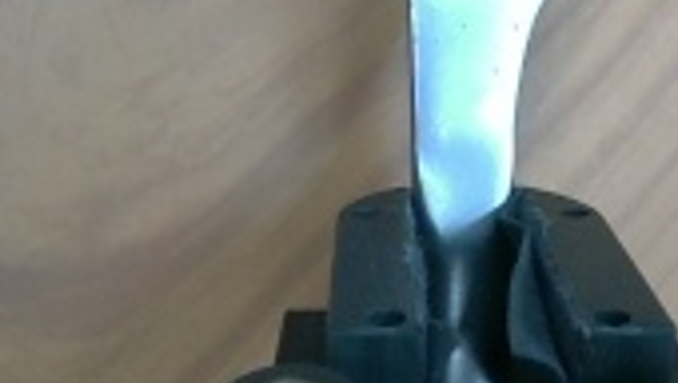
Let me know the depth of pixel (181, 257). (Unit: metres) Depth: 0.115 metres.
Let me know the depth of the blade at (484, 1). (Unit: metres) Depth: 0.089 metres.
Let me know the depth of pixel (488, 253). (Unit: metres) Depth: 0.094 metres.
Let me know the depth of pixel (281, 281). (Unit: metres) Depth: 0.117 metres.
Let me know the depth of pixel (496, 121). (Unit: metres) Depth: 0.092 metres.
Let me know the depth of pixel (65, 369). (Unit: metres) Depth: 0.111 metres.
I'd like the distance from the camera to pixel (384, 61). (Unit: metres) Estimated at 0.121 metres.
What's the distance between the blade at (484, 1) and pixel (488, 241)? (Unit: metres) Somewhere around 0.025 metres.
